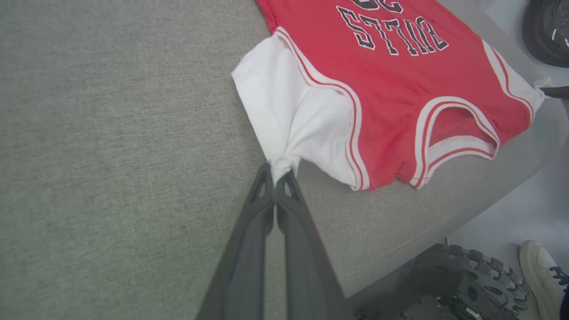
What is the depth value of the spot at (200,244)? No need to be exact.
13 cm
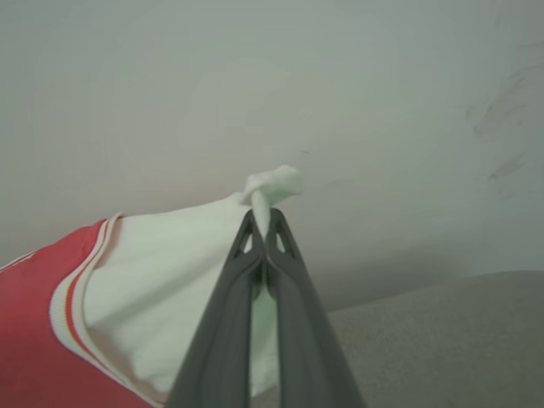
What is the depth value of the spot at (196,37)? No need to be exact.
23 cm
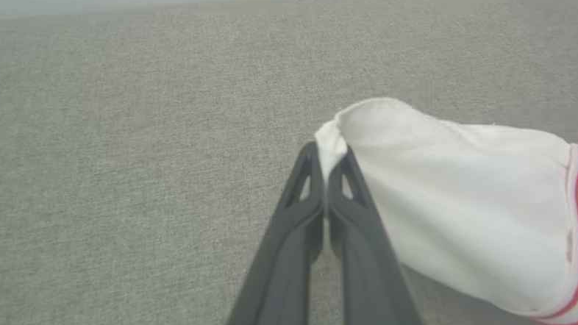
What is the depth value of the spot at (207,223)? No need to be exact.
21 cm
